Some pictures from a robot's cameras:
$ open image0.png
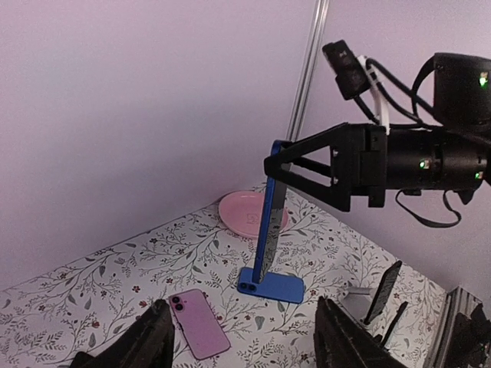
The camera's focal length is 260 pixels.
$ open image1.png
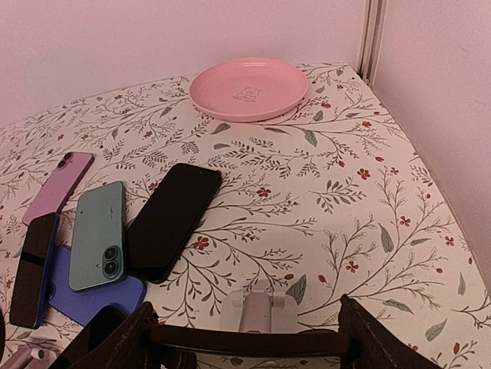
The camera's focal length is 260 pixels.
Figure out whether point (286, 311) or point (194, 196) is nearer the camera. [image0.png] Point (286, 311).
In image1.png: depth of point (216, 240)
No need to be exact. 26 cm.
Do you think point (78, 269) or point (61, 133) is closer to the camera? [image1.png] Point (78, 269).
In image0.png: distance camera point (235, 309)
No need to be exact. 48 cm.
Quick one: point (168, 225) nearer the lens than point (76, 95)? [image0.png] No.
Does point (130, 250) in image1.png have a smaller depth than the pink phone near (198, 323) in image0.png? Yes.
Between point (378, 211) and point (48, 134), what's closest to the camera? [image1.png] Point (378, 211).
